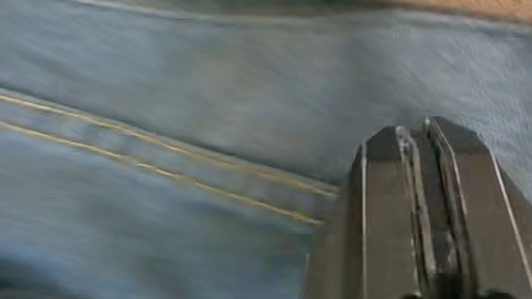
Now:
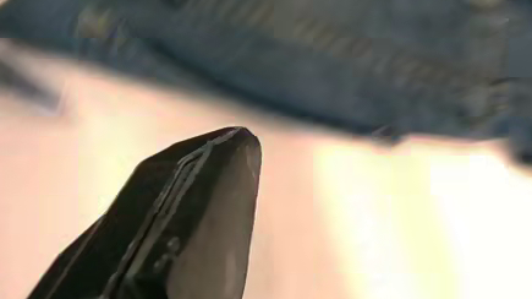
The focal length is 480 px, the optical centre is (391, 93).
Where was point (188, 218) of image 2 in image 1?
on the gripper
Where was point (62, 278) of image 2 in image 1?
on the gripper
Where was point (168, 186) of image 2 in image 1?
on the gripper
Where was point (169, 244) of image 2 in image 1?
on the gripper
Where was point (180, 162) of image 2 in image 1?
on the gripper
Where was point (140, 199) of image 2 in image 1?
on the gripper
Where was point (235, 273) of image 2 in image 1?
on the gripper
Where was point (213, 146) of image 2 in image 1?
on the gripper
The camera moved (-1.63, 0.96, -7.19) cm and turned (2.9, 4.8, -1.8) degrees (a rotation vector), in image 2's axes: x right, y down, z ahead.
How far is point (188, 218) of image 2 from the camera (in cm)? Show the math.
Match in image 1: it moves with the camera, so can't triangulate
Estimated depth ≈ 6.3 cm
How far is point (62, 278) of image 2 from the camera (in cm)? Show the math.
Match in image 1: it moves with the camera, so can't triangulate
Estimated depth ≈ 5.6 cm
